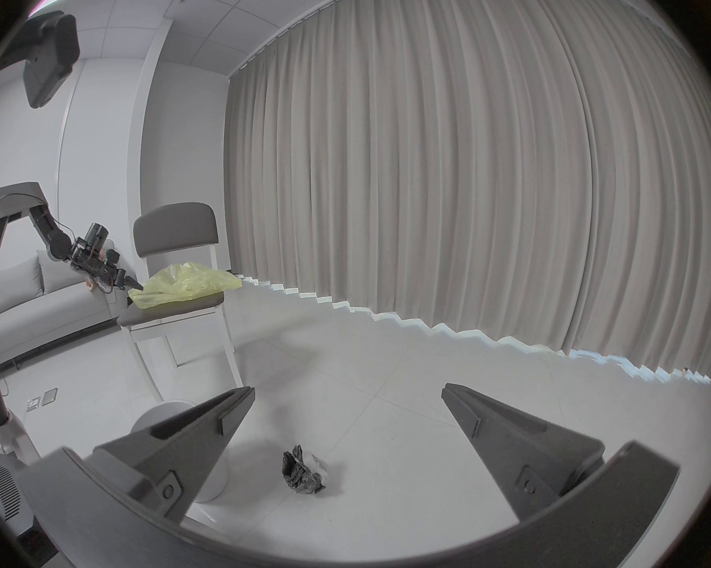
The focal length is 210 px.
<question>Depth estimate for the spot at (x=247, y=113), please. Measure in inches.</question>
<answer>69.3 inches.</answer>
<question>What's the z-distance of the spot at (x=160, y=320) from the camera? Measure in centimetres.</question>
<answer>48.4 centimetres.</answer>
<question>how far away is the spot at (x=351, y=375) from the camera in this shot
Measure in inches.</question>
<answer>35.1 inches.</answer>
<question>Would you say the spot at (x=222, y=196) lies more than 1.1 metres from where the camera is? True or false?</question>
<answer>True.</answer>
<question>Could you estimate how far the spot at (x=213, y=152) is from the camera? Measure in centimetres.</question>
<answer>203.7 centimetres.</answer>
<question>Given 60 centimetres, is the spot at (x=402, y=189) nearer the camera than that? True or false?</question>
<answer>False.</answer>
